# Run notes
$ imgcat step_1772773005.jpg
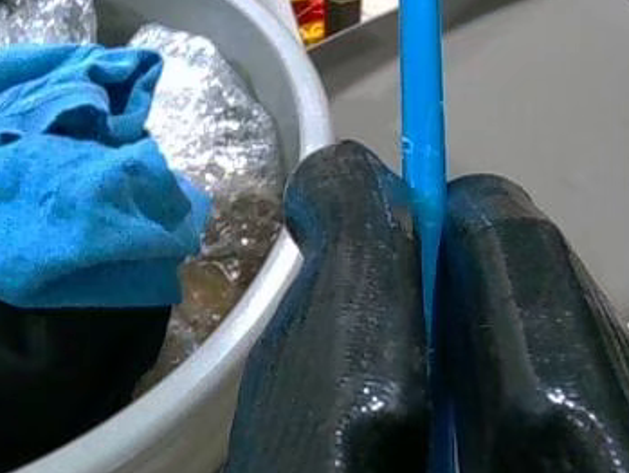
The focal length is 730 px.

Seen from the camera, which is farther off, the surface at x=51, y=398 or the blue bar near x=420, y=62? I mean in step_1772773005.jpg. The surface at x=51, y=398.
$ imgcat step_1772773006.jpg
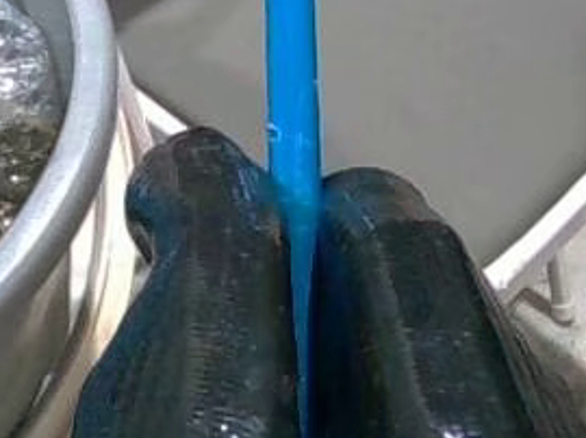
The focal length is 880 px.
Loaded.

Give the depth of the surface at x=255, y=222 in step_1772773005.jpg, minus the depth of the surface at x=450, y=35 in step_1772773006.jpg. -290 mm.
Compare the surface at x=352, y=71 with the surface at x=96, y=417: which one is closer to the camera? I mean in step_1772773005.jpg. The surface at x=96, y=417.
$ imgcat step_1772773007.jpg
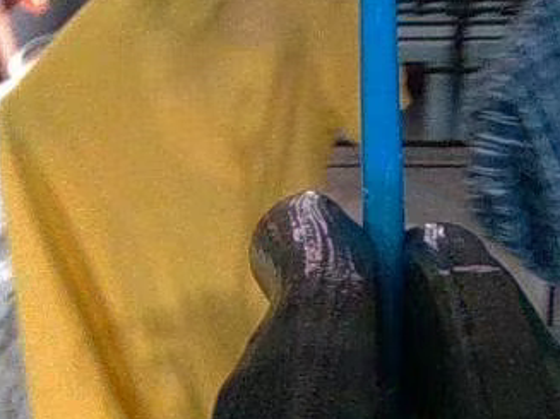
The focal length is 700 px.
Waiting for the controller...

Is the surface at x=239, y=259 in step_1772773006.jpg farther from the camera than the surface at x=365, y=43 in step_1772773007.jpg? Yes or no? No.
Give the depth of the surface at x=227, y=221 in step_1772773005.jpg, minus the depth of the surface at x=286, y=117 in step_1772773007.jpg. -295 mm.
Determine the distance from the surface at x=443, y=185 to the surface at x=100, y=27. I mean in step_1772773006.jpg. 294 mm.
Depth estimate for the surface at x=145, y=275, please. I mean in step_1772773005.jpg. 251 mm.
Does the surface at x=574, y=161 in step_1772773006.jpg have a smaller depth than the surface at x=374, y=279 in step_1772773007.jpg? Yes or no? No.
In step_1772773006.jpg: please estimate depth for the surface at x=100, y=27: 313 mm.
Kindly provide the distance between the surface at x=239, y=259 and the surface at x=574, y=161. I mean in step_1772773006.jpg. 536 mm.
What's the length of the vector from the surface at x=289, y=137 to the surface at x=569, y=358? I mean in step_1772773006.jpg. 936 mm.
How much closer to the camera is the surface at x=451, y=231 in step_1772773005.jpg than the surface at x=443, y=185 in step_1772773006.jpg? 467 mm.
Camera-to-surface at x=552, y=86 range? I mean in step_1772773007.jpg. 492 mm.
